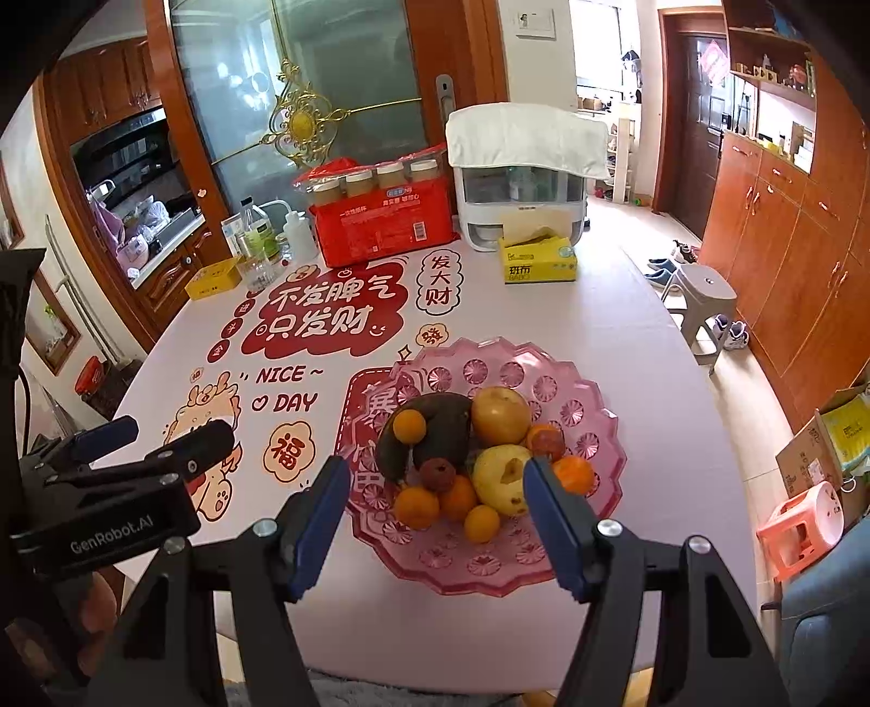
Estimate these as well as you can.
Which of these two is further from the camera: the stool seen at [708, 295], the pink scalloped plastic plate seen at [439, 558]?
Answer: The stool.
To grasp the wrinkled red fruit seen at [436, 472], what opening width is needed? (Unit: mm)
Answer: ~33 mm.
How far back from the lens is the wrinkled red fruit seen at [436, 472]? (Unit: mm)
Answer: ~287 mm.
